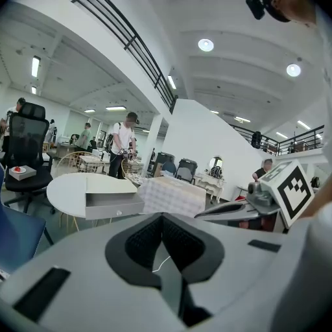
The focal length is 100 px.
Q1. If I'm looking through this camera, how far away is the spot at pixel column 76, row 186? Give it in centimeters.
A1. The spot at pixel column 76, row 186 sits about 40.9 centimeters away.

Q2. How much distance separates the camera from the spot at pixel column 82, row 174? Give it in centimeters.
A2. Somewhere near 57.3 centimeters.

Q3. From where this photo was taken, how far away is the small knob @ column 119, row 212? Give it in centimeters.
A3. The small knob @ column 119, row 212 sits about 32.2 centimeters away.

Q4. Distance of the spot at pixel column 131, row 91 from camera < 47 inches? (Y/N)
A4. N

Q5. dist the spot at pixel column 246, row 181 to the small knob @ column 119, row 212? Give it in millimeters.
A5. ~4135 millimeters

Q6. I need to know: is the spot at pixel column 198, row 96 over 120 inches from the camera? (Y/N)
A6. Y

